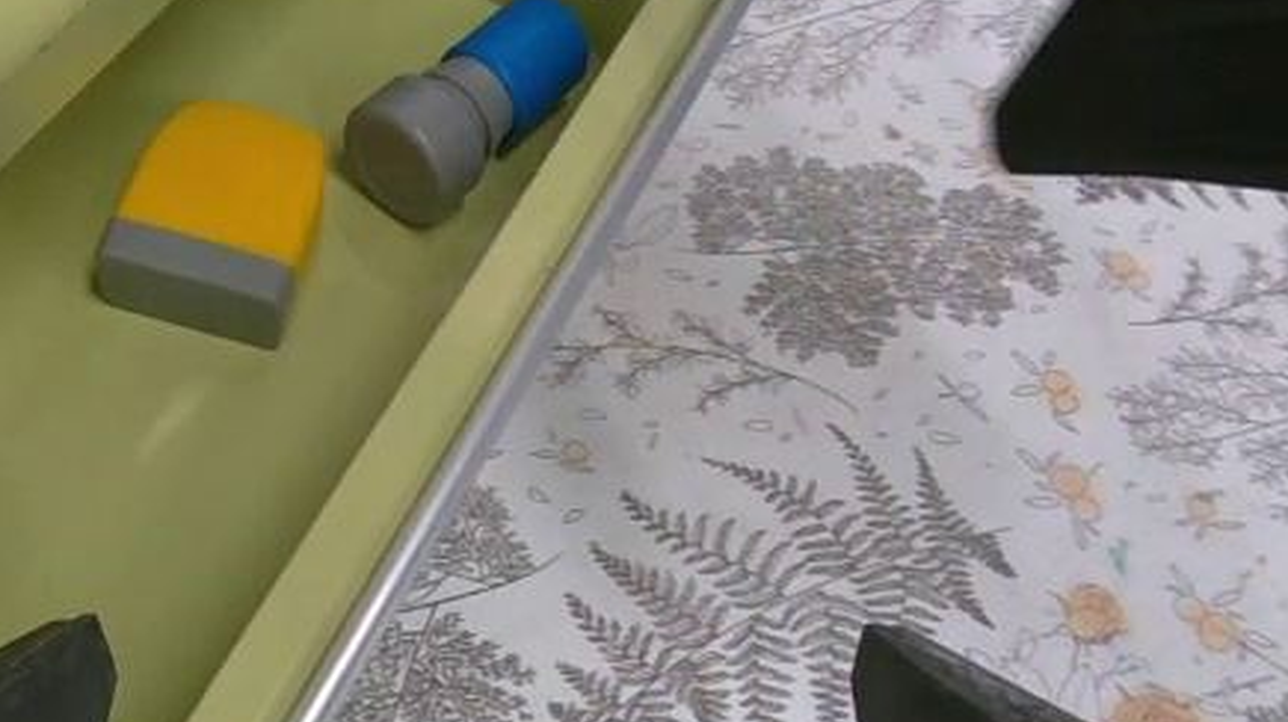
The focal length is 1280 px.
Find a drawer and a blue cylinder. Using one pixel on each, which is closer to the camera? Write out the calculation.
Drawer: at (31, 457), depth ≈ 27.5 cm
Blue cylinder: at (528, 42), depth ≈ 31.4 cm
Comparison: 27.5 < 31.4
Closer to the camera: drawer
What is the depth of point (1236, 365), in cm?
42.5
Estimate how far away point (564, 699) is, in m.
0.349
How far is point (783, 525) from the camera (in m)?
0.380
